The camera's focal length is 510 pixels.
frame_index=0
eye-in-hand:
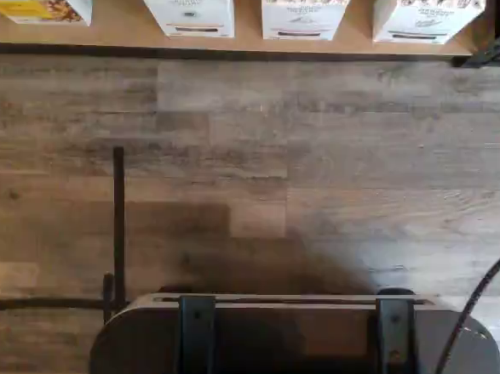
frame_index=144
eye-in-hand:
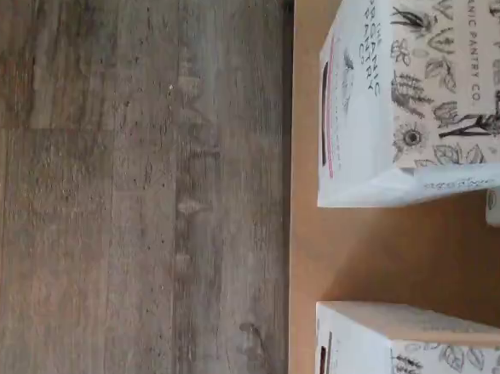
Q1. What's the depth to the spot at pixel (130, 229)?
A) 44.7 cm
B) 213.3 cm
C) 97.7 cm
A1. A)

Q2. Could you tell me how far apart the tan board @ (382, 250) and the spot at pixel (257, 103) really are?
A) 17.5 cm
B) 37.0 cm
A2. A)

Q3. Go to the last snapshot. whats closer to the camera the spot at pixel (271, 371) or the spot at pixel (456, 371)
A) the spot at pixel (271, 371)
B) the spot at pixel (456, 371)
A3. B)

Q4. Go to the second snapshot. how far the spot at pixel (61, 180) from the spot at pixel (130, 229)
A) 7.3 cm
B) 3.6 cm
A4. A)

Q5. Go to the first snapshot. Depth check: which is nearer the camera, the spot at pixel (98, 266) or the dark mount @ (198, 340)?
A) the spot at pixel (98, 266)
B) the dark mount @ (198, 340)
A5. B)

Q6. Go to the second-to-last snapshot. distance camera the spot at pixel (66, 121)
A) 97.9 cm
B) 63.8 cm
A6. A)

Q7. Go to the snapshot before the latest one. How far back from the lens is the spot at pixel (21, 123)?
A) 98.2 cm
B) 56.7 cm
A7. A)

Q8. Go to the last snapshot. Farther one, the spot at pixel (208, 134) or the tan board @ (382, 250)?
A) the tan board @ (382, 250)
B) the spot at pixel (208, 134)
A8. B)

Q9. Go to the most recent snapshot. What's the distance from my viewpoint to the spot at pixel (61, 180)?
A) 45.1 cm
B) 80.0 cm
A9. A)

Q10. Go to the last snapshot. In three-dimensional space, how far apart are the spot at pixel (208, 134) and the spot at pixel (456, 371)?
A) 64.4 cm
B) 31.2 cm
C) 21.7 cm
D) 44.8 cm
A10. B)

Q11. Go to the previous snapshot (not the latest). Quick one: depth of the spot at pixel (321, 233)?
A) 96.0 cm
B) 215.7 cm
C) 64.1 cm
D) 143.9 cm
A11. A)

